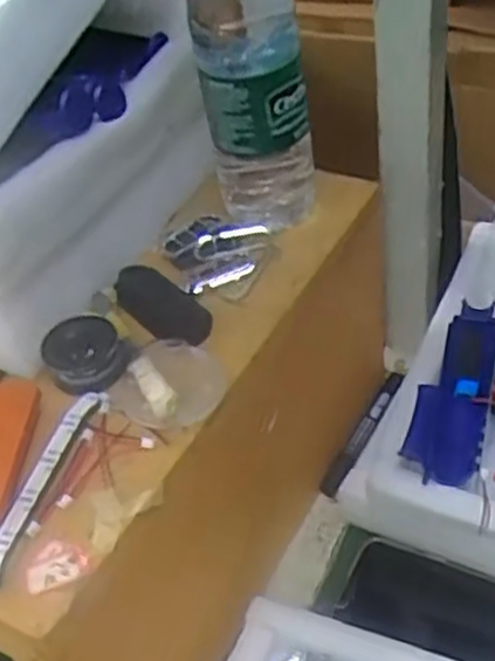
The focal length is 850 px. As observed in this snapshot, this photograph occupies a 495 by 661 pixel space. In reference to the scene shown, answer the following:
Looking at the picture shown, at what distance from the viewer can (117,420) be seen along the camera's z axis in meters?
0.480

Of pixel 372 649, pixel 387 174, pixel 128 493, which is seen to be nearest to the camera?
pixel 128 493

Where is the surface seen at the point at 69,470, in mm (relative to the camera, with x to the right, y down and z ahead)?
(-94, 75, 457)

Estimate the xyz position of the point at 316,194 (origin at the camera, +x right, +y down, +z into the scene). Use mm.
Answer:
(50, -97, 606)

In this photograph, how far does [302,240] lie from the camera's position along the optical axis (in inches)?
22.43

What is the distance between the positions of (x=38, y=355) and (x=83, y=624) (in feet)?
0.522

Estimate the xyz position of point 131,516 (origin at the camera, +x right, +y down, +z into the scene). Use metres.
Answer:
(-0.058, 0.094, 0.433)

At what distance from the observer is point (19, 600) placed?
409 millimetres

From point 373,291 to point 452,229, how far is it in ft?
0.331

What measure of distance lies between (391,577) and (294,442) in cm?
16.3

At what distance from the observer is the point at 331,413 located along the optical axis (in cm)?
62.6

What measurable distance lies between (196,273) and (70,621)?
23.9cm

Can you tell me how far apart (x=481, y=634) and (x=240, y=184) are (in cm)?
38.9

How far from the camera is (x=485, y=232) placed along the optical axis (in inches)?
28.36

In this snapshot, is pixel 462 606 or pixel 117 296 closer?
pixel 117 296

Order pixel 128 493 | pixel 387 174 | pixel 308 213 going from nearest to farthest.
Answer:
pixel 128 493 < pixel 308 213 < pixel 387 174

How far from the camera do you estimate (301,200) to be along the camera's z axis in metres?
0.607

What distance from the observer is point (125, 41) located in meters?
0.622

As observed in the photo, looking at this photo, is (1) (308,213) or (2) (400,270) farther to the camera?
(2) (400,270)

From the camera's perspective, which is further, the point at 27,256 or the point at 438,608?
the point at 438,608

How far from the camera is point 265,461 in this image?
22.10 inches

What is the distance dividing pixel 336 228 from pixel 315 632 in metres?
0.267

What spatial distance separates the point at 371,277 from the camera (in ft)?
2.201
